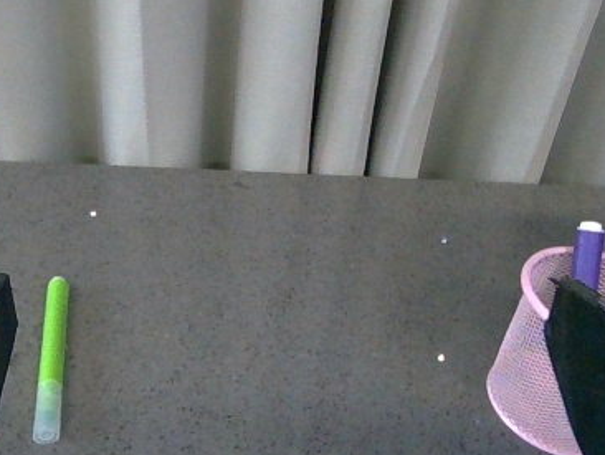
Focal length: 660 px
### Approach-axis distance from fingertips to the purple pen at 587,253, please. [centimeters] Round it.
24cm.

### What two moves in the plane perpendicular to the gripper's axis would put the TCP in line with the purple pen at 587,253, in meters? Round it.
0.22m right, then 0.17m down.

